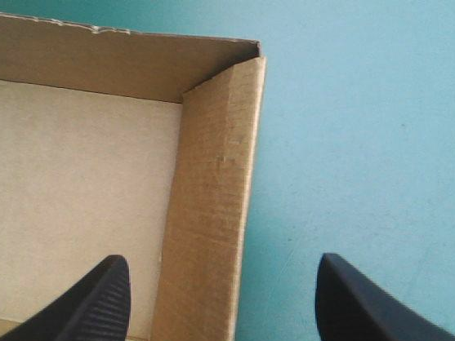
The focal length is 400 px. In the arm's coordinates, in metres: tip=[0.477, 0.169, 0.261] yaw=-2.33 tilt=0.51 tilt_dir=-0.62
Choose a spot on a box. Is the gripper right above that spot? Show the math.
Box: at (105, 139)
Where the gripper would land: (226, 268)
Offset right in the image ≈ -0.095 m
Offset up in the image ≈ 0.084 m
Image right, in the arm's axes = (cos(yaw), sin(yaw)) = (cos(-2.33), sin(-2.33)) = (-0.688, -0.725)
Image up, in the arm's axes = (-sin(yaw), cos(yaw)) = (0.725, -0.688)
Move = offset right × image right + offset up × image up = -0.095 × (-0.688, -0.725) + 0.084 × (0.725, -0.688) = (0.126, 0.011) m
Target = tip + move = (0.477, 0.169) + (0.126, 0.011) = (0.603, 0.180) m
Distance to move = √(0.126² + 0.011²) = 0.126 m
Lined up (within 0.02 m)? 0.126 ≥ 0.02, so no
